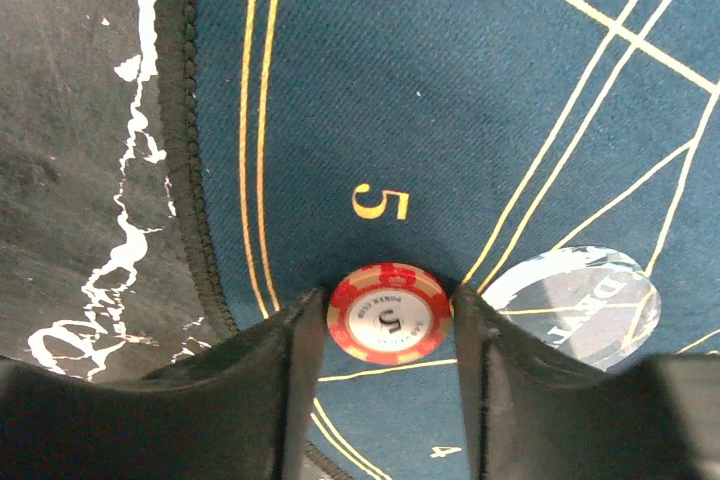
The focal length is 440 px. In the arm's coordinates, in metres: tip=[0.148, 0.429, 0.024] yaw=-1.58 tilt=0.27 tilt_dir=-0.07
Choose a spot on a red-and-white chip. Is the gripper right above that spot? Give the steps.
Red-and-white chip: pixel (390, 307)
Spot straight below the gripper: (387, 295)
Offset right in the picture ≈ 0.001 m
Offset up in the picture ≈ 0.004 m
Picture right, in the arm's axes = (cos(yaw), sin(yaw)) = (cos(-1.58), sin(-1.58)) = (-0.009, -1.000)
Picture up, in the arm's axes = (-sin(yaw), cos(yaw)) = (1.000, -0.009)
Move = offset right × picture right + offset up × picture up = 0.001 × (-0.009, -1.000) + 0.004 × (1.000, -0.009) = (0.004, -0.001) m
New position = tip + move = (0.148, 0.429) + (0.004, -0.001) = (0.152, 0.428) m
Distance to move = √(0.004² + (-0.001)²) = 0.004 m
Lined up (within 0.02 m)? 0.004 < 0.02, so yes
